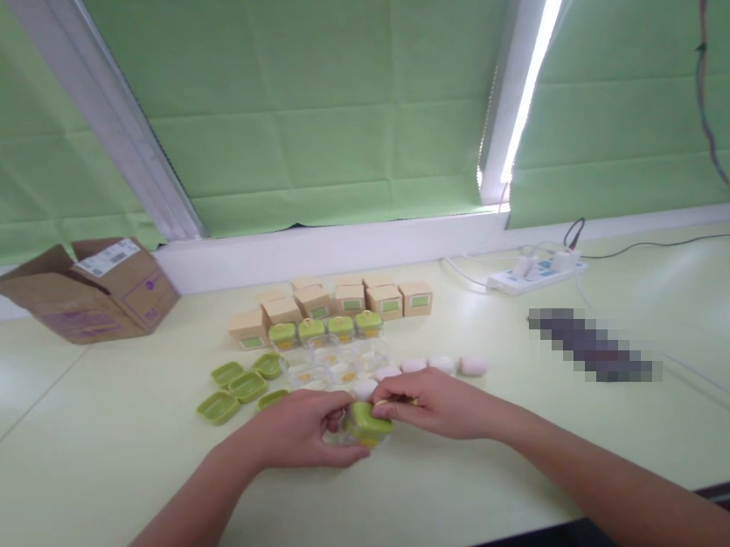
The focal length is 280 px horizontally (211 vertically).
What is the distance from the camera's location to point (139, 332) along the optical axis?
52.7 cm

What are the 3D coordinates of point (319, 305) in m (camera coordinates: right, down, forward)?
(-0.086, 0.080, 0.522)

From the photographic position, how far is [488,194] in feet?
2.49

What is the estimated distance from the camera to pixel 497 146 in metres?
0.70

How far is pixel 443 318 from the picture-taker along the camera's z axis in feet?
1.73

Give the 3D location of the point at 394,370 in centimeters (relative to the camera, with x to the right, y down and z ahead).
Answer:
(4.0, 17.7, 38.0)

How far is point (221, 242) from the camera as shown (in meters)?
0.66

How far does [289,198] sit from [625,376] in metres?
0.77

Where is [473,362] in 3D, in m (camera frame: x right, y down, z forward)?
(0.150, 0.163, 0.388)

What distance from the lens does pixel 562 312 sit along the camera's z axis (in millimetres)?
467

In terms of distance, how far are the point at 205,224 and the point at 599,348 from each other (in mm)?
848

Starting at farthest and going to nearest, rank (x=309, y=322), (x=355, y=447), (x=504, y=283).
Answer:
(x=504, y=283)
(x=309, y=322)
(x=355, y=447)

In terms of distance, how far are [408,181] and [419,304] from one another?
46.2cm

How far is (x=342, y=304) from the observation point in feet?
1.68

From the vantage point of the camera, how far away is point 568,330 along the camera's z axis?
1.500 feet

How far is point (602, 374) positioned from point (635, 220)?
701mm

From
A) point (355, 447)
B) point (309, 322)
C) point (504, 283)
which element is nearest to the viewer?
point (355, 447)

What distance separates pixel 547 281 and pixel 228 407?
63.9cm

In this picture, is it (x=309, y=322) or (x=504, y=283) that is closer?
(x=309, y=322)

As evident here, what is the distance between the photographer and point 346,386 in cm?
37.9

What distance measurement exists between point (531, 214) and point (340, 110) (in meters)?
0.55

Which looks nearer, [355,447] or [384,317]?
[355,447]
